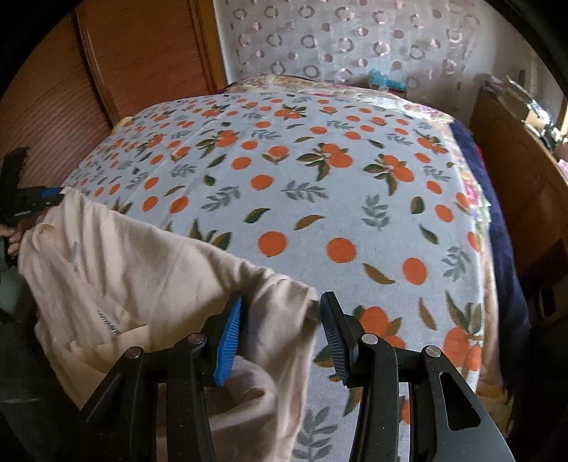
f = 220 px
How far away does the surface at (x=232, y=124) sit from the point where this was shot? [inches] 8.2
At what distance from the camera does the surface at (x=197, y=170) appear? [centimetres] 16.1
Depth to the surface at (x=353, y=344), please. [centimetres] 7.0
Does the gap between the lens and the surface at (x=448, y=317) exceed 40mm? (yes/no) Yes
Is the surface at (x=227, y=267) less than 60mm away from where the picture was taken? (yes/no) No
